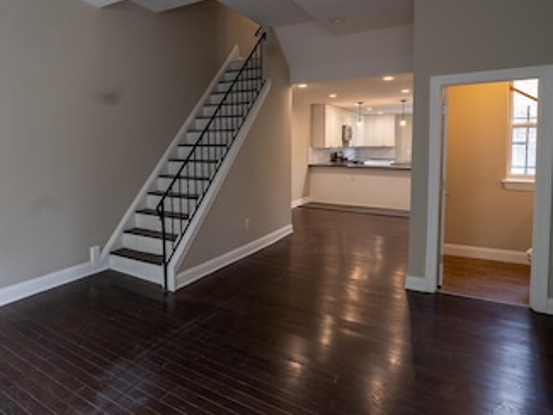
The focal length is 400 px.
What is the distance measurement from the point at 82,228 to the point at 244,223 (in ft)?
6.65

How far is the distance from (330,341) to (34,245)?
274 centimetres

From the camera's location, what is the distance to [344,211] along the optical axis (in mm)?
8889

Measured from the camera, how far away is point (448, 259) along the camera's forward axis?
5.77 metres

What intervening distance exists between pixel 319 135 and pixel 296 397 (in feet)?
25.5

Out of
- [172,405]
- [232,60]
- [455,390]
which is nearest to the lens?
[172,405]

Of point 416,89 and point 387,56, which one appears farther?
point 387,56

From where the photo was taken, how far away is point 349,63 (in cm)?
568

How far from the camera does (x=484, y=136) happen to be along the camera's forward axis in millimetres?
5622

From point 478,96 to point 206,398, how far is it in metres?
4.92

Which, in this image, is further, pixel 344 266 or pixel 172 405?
pixel 344 266

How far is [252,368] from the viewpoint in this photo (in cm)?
274

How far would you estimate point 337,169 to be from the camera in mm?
9307

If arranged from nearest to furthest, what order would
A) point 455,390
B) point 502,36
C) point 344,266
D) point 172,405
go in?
point 172,405, point 455,390, point 502,36, point 344,266

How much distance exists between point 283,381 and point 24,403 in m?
1.53

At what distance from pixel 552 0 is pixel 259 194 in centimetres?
340

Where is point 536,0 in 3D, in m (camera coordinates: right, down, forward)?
(2.07, -1.75, 3.74)

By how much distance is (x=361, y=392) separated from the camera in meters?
2.63

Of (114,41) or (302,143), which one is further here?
(302,143)

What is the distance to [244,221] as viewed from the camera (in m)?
5.15

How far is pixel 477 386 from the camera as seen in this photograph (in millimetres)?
2840

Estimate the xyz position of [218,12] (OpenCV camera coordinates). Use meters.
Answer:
(-0.94, -3.11, 5.96)

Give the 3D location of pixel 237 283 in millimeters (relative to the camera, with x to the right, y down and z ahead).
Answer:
(-466, 770, 4255)
